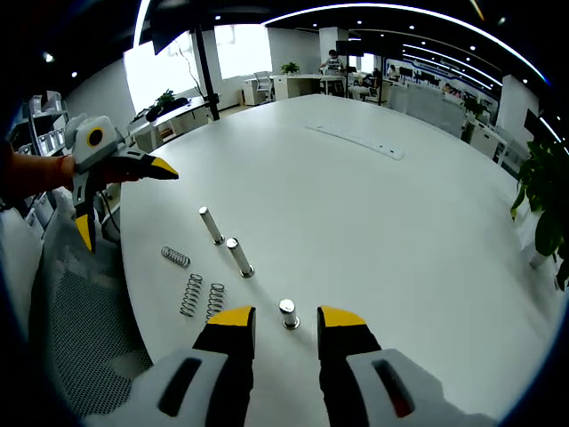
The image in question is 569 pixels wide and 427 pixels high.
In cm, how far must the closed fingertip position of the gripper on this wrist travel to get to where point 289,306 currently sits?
0.4

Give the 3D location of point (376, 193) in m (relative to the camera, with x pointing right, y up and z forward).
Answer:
(0.152, 0.047, 0.293)

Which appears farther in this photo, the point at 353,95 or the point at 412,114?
the point at 353,95

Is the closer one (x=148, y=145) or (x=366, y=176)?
(x=366, y=176)

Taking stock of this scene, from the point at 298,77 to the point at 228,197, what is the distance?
12.460 ft

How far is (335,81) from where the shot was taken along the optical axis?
10.312ft

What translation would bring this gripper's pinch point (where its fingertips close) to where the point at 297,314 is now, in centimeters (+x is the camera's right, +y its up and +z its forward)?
(0.6, -3.3, 5.0)

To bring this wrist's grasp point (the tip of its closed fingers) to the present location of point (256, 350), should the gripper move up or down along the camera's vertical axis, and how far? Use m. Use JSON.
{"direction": "down", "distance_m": 0.065}

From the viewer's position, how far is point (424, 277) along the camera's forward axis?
7.14 inches

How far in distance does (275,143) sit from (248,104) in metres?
4.837

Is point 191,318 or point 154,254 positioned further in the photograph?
point 154,254

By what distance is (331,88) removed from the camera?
3268mm

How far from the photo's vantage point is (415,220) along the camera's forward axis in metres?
0.246

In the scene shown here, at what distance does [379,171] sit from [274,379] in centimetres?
38.1

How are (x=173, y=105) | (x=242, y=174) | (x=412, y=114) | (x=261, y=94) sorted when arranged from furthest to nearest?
1. (x=261, y=94)
2. (x=173, y=105)
3. (x=412, y=114)
4. (x=242, y=174)

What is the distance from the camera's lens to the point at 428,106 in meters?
0.601

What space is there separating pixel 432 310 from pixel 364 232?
0.140m

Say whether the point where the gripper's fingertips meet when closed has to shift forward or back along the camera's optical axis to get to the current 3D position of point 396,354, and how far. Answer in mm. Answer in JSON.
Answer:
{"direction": "back", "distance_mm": 73}

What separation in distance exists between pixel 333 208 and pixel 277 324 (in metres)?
0.181

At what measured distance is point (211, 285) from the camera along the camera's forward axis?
195mm

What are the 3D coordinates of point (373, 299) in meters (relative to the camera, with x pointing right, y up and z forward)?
(0.094, -0.085, 0.177)

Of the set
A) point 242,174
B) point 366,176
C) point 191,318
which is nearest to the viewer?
point 191,318

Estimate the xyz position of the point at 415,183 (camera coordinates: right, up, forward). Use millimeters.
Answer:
(257, 75, 309)

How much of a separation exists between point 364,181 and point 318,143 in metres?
0.182

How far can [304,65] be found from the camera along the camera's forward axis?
447.9cm

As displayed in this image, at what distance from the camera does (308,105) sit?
752 millimetres

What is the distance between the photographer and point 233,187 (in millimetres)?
335
